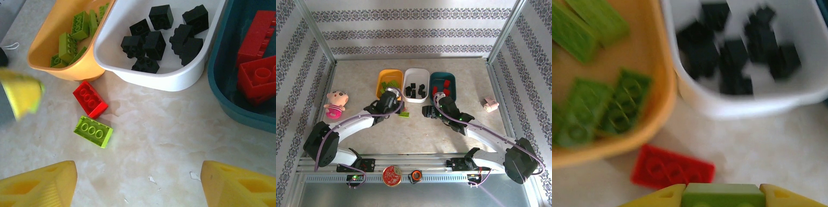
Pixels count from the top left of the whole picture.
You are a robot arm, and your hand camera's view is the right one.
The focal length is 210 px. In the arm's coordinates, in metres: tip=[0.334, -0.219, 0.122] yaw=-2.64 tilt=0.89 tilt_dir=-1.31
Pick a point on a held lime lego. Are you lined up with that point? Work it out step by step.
Held lime lego: pixel (723, 201)
Going straight down, the gripper lands at: (722, 195)
Error right in the image ~ -0.006 m
Error up in the image ~ -0.002 m
Image right, in the arm's axes = (cos(yaw), sin(yaw)) = (cos(-2.64), sin(-2.64)) = (-0.877, -0.481)
Image up, in the arm's axes = (-sin(yaw), cos(yaw)) = (0.481, -0.877)
Move = error right * image right + error up * image up = -0.006 * (-0.877, -0.481) + (-0.002) * (0.481, -0.877) = (0.004, 0.005) m
Goal = tip + move = (0.334, -0.219) + (0.004, 0.005) = (0.338, -0.214) m
Distance to move = sqrt(0.004**2 + 0.005**2) = 0.006 m
Lined up (within 0.02 m)? 0.006 < 0.02, so yes
